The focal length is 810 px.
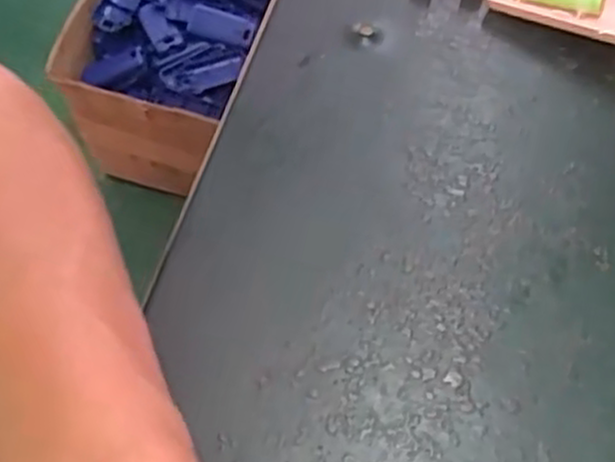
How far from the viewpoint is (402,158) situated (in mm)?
393

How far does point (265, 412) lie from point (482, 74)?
0.674 feet

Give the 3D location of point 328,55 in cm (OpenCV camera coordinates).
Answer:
(1.1, -9.4, 42.7)

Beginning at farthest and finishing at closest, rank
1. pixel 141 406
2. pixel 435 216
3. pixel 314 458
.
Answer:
pixel 435 216
pixel 314 458
pixel 141 406

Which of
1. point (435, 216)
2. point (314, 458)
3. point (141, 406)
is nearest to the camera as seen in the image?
point (141, 406)

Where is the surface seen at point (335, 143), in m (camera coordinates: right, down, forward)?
(0.014, -0.044, 0.403)

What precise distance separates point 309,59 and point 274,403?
18.0cm

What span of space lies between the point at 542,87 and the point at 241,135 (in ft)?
0.526

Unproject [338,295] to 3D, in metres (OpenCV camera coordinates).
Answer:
(0.015, 0.028, 0.370)

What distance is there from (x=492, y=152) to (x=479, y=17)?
92 millimetres

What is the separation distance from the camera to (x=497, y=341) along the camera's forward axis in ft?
1.149

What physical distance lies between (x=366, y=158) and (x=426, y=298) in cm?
7.8

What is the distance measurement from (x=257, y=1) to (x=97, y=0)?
223 millimetres

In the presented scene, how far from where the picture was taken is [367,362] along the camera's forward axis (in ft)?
1.150

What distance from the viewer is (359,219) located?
0.384 metres

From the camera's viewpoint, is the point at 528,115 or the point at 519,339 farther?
the point at 528,115

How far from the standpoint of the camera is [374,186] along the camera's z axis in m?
0.389

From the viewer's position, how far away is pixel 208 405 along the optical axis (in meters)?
0.350

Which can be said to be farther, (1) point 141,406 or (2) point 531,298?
(2) point 531,298

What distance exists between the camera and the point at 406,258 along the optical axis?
371mm

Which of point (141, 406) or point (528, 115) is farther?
point (528, 115)

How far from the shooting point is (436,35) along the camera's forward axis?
0.432 m

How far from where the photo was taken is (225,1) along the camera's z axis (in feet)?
3.652
